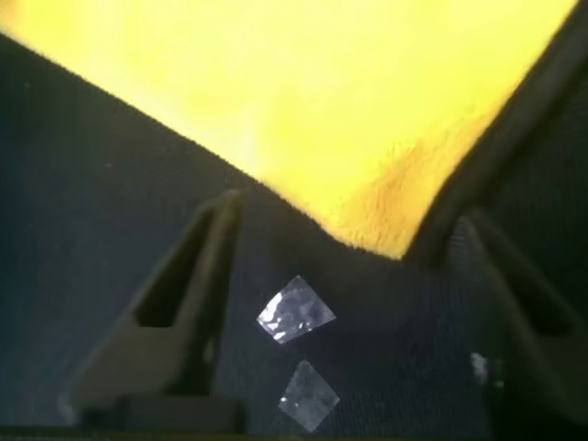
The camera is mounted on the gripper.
<question>Could you figure out which of point (23, 72) and point (343, 17) is farther away?
A. point (23, 72)
B. point (343, 17)</question>
<answer>A. point (23, 72)</answer>
<question>How far off is point (36, 92) from whoever took this picture?
A. 47.7 cm
B. 17.6 cm
C. 28.9 cm</question>
<answer>B. 17.6 cm</answer>
<question>does point (576, 196) sit further than 4 cm away from the lens
A. Yes
B. No</question>
<answer>A. Yes</answer>
<question>Quick one: point (337, 180) or point (214, 165), which is farther out from the camera?
A. point (214, 165)
B. point (337, 180)</question>
<answer>A. point (214, 165)</answer>
